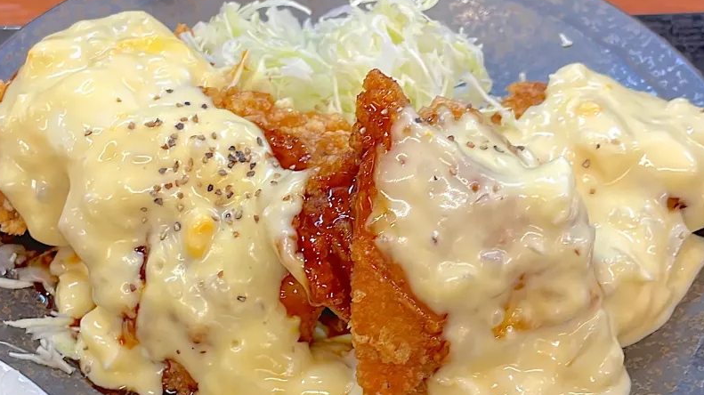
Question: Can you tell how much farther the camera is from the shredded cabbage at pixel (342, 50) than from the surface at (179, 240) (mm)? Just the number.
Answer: 73

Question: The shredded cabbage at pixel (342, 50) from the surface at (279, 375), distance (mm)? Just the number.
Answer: 124

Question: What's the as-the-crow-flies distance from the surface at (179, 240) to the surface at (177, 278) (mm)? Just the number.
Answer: 10

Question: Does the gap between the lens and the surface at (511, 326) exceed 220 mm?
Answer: yes

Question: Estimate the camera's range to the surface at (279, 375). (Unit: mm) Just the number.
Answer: 309

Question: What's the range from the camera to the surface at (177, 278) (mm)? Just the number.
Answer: 310

